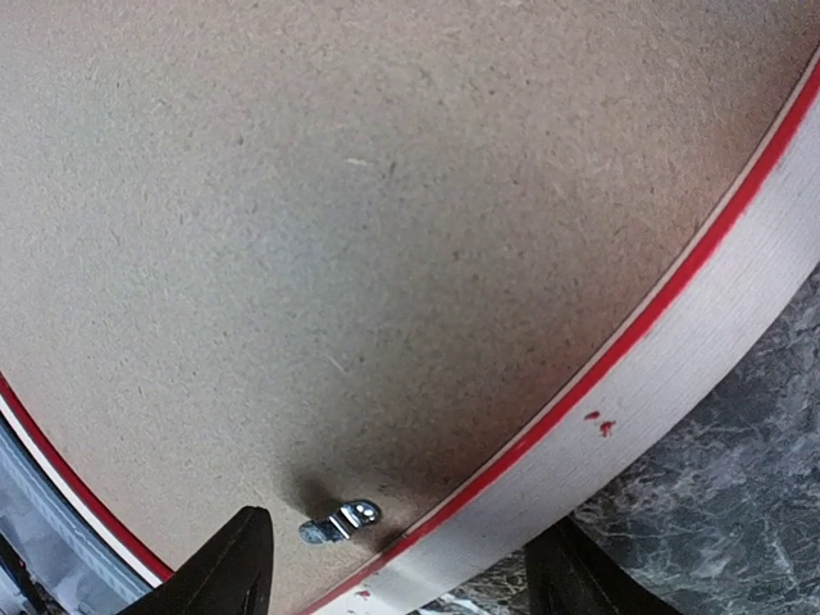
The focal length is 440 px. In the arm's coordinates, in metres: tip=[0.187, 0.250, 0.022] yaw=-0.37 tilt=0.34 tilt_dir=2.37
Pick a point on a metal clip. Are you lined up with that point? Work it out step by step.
Metal clip: at (340, 522)
Spot straight below the gripper: (400, 531)
Gap right in the picture ≈ -0.015 m
Gap up in the picture ≈ -0.002 m
Picture right, in the arm's axes = (cos(yaw), sin(yaw)) = (cos(-0.37), sin(-0.37)) = (0.932, -0.362)
Picture up, in the arm's axes = (-sin(yaw), cos(yaw)) = (0.362, 0.932)
Move = gap right · picture right + gap up · picture up = -0.015 · (0.932, -0.362) + (-0.002) · (0.362, 0.932) = (-0.015, 0.004) m
New position = tip + move = (0.187, 0.250) + (-0.015, 0.004) = (0.172, 0.254) m
Distance to move = √((-0.015)² + 0.004²) = 0.016 m
Lined up (within 0.02 m)? 0.016 < 0.02, so yes
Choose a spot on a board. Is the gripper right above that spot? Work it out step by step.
Board: at (320, 231)
Spot straight below the gripper: (400, 531)
Gap right in the picture ≈ -0.014 m
Gap up in the picture ≈ 0.067 m
Picture right, in the arm's axes = (cos(yaw), sin(yaw)) = (cos(-0.37), sin(-0.37)) = (0.932, -0.362)
Picture up, in the arm's axes = (-sin(yaw), cos(yaw)) = (0.362, 0.932)
Move = gap right · picture right + gap up · picture up = -0.014 · (0.932, -0.362) + 0.067 · (0.362, 0.932) = (0.011, 0.068) m
New position = tip + move = (0.187, 0.250) + (0.011, 0.068) = (0.198, 0.318) m
Distance to move = √(0.011² + 0.068²) = 0.069 m
Lined up (within 0.02 m)? 0.069 ≥ 0.02, so no
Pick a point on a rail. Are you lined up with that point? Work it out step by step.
Rail: at (679, 346)
Spot straight below the gripper: (400, 531)
Gap right in the picture ≈ 0.045 m
Gap up in the picture ≈ 0.056 m
Picture right, in the arm's axes = (cos(yaw), sin(yaw)) = (cos(-0.37), sin(-0.37)) = (0.932, -0.362)
Picture up, in the arm's axes = (-sin(yaw), cos(yaw)) = (0.362, 0.932)
Move = gap right · picture right + gap up · picture up = 0.045 · (0.932, -0.362) + 0.056 · (0.362, 0.932) = (0.062, 0.036) m
New position = tip + move = (0.187, 0.250) + (0.062, 0.036) = (0.249, 0.286) m
Distance to move = √(0.062² + 0.036²) = 0.072 m
Lined up (within 0.02 m)? 0.072 ≥ 0.02, so no
